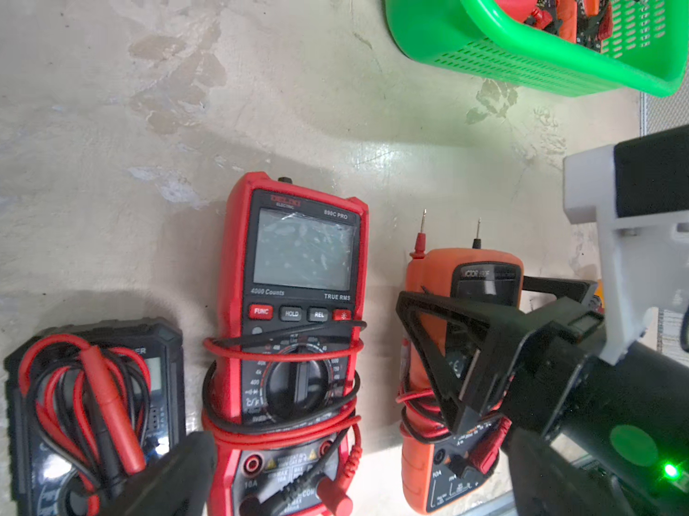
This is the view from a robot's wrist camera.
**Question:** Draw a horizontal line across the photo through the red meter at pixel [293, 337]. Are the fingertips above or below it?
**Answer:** below

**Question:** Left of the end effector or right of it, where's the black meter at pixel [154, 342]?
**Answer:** left

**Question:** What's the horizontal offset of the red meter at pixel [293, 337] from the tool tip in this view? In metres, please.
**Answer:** left: 0.037 m

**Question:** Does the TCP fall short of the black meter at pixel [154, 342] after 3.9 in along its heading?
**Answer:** nope

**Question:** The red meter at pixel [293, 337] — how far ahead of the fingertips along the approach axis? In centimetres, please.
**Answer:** 6.9 cm

